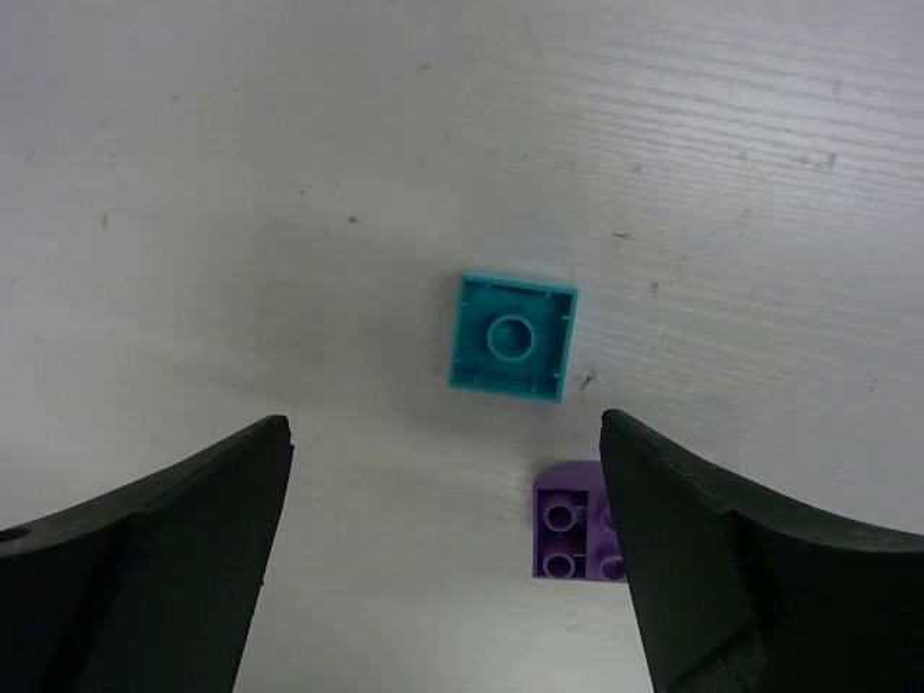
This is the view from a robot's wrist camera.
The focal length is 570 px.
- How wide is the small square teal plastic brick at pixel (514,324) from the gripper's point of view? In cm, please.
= 3.1
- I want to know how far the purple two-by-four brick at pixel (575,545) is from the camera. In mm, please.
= 170
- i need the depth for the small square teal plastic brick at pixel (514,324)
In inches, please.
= 6.1
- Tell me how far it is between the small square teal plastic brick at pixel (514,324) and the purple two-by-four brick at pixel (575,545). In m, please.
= 0.070
